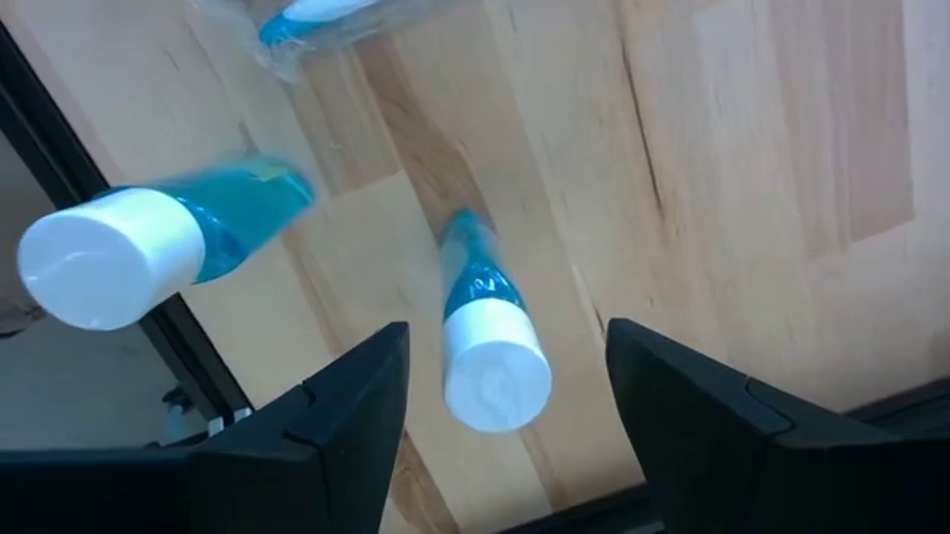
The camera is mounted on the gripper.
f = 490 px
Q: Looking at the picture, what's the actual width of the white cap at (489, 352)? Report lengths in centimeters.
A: ~2.0 centimeters
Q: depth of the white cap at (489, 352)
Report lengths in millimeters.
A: ~93 millimeters
